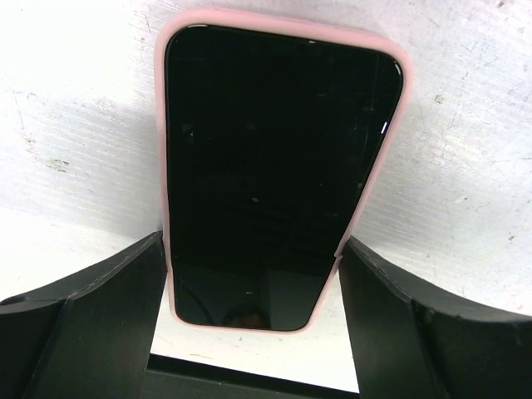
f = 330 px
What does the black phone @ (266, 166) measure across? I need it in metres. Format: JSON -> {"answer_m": 0.076}
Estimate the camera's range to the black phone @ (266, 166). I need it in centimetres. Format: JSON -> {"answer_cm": 11.4}
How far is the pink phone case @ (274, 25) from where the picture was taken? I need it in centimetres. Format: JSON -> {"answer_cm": 8.9}
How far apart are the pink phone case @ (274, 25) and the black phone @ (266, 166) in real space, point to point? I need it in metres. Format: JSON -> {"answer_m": 0.044}
